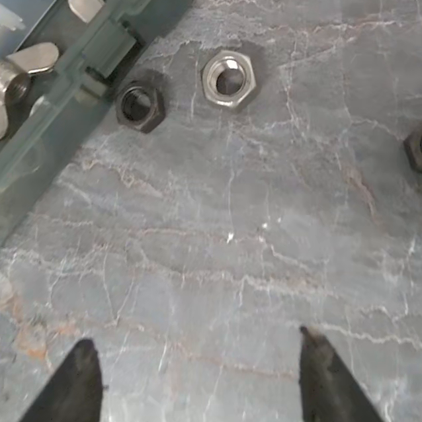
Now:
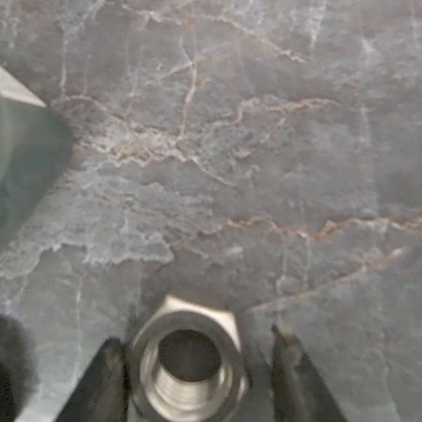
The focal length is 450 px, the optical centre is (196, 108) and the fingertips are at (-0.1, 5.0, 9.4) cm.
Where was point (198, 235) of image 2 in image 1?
[254, 35]
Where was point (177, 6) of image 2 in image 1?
out of view
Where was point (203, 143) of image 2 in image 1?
out of view
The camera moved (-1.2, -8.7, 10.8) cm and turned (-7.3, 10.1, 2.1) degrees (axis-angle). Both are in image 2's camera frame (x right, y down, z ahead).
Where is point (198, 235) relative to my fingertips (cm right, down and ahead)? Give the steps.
In image 1: (254, 35)
Lens distortion: small
Corrected for the turn = (254, 35) rotated by (7.3, -10.1, -2.1) degrees = (171, -26)
Shift in y = -26 − 235 = -261 px
Pixels from centre = -26 − 108 = -134 px
Depth = (focal length × move down − pixels from centre × move ahead) ÷ shift = (450 × (-8.7) − (-134) × 10.8) ÷ (-261) = (-3915 − (-1447.2)) ÷ (-261) = -2467.8 ÷ (-261) = 9.5 cm
Right of the camera ≈ 0.0 cm
Down from the camera ≈ 2.5 cm
From the fingertips = (right, down, depth) − fingertips = (0.0, 2.5, 9.5) − (-0.1, 5.0, 9.4) = (0.1, -2.5, 0.1) cm
Between the fingers? no
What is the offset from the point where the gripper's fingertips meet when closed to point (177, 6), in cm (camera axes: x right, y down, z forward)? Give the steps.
In image 1: out of view, so can't triangulate
Depth ≈ 10.6 cm
Right of the camera = (x − centre x) × depth ÷ focal length = (177 − 196) × 10.6 ÷ 450 = -0.4 cm
Down from the camera = (y − centre y) × depth ÷ focal length = (6 − 108) × 10.6 ÷ 450 = -2.4 cm
From the fingertips = (right, down, depth) − fingertips = (-0.4, -2.4, 10.6) − (-0.1, 5.0, 9.4) = (-0.3, -7.4, 1.2) cm
Between the fingers? no
